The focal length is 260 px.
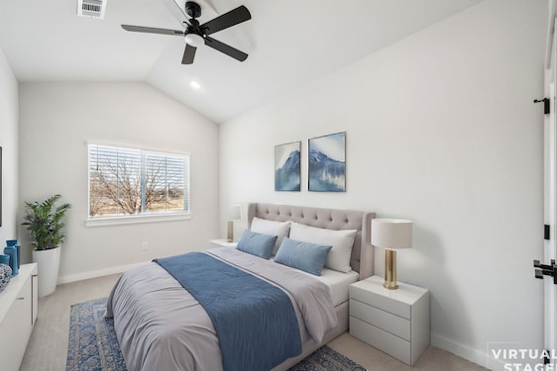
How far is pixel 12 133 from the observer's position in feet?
10.3

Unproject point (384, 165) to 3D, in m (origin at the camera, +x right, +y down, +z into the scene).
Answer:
(1.08, -0.20, 2.59)

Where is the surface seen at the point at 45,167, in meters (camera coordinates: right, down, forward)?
(-3.22, -0.24, 3.64)

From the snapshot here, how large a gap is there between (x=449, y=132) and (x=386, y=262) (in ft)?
4.07

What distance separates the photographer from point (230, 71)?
352cm

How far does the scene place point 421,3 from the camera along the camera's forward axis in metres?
2.08

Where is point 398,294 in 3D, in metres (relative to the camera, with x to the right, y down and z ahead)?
(1.02, 0.93, 2.11)

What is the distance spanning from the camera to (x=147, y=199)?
179 inches

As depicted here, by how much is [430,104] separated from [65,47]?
3.80m

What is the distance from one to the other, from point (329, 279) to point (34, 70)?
4.27 m

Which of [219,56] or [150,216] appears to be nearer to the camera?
[219,56]

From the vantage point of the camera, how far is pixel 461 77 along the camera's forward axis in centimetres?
208

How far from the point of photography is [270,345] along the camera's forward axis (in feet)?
5.45

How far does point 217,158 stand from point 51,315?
11.2 feet

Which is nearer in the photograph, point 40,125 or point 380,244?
point 380,244

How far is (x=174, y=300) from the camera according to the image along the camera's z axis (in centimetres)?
183

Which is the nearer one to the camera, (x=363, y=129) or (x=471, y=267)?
(x=471, y=267)

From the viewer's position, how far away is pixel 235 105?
14.4 feet

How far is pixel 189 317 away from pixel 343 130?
240cm

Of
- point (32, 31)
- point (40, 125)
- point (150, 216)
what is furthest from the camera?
point (150, 216)

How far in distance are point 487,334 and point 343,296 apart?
111 cm

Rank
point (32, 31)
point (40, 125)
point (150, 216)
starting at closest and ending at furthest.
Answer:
1. point (32, 31)
2. point (40, 125)
3. point (150, 216)

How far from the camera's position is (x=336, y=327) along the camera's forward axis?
89.5 inches
